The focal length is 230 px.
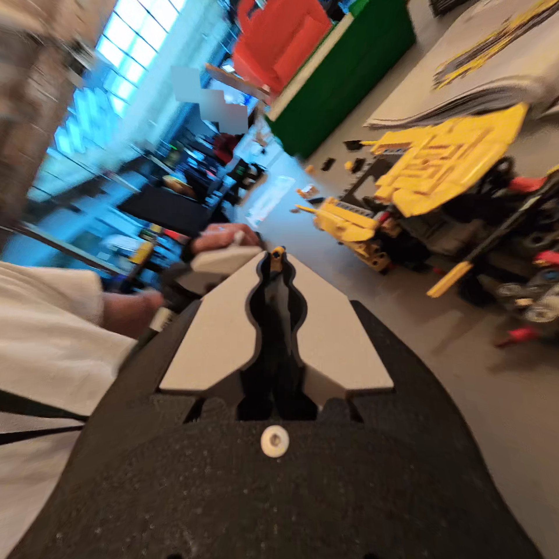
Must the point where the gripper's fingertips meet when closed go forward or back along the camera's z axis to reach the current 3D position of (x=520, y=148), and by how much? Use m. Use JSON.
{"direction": "forward", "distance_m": 0.022}

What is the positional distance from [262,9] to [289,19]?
9.0 cm

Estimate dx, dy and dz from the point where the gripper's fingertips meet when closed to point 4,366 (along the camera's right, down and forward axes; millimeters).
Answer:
(-243, 92, 56)

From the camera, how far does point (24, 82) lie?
11.178 feet

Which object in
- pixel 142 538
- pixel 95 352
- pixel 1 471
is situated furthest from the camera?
pixel 95 352

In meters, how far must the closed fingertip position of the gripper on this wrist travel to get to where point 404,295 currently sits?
0.105

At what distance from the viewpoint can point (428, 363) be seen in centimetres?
14.6

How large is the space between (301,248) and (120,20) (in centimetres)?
668.3

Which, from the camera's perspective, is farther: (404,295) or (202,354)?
(404,295)

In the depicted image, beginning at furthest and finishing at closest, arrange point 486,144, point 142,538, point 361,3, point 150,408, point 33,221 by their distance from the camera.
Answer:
point 33,221 → point 361,3 → point 486,144 → point 150,408 → point 142,538

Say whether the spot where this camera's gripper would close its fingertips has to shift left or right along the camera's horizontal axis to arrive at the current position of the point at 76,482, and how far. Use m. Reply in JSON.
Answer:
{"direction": "left", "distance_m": 0.040}

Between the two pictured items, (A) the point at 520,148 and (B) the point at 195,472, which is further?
(A) the point at 520,148

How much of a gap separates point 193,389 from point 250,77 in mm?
1209

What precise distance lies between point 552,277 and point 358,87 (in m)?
0.490

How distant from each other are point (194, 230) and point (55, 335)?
36.72 inches

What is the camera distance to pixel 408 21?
1.286ft

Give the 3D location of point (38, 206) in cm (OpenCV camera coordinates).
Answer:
(-481.0, -145.0, 468.3)

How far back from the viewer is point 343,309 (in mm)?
91

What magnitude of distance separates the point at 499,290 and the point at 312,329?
0.344ft

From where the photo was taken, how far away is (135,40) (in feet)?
14.849

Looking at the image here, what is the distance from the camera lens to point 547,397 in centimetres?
10.6

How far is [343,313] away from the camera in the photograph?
8.9 cm

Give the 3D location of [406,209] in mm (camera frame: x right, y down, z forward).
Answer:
(72, -40, 134)

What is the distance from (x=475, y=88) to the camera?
0.199 meters

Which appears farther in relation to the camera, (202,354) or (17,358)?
(17,358)

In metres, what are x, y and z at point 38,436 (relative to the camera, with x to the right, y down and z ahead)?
(-0.195, 0.127, 0.190)

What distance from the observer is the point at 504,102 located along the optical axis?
18.5 centimetres
